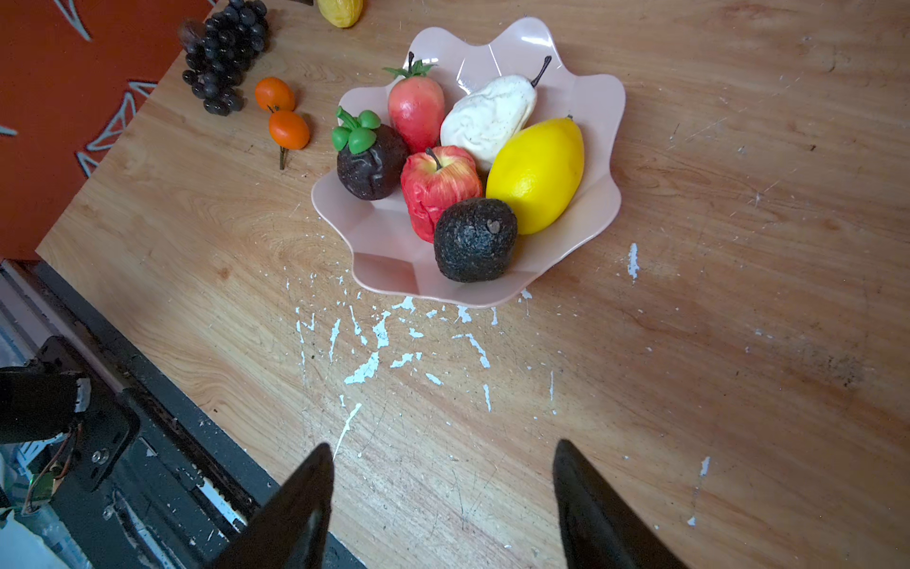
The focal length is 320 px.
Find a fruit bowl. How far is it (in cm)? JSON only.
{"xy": [393, 267], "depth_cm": 26.3}
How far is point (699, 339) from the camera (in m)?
0.235
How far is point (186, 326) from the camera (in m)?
0.356
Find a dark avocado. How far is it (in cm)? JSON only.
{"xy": [475, 235], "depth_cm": 19.4}
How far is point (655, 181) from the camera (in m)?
0.276
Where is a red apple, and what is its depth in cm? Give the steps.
Location: (441, 180)
Opposite edges: (406, 202), (480, 181)
Size in pixels = sqrt((480 - 406)**2 + (202 - 181)**2) = 77 px
Actual size ~ 6.0 cm
Depth = focal length * actual size / size in pixels = 320 * 6.0 / 77 = 24.9 cm
